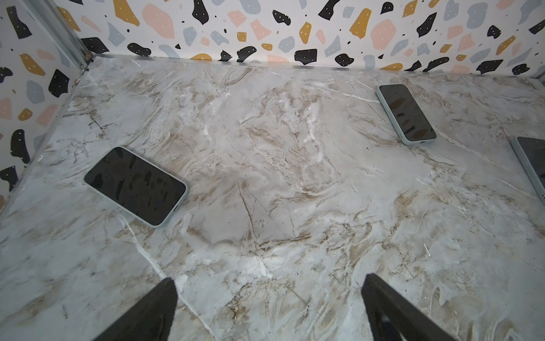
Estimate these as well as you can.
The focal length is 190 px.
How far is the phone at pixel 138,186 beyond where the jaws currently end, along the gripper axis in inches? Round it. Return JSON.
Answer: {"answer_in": 8}
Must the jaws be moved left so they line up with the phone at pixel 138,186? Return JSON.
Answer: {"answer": true}
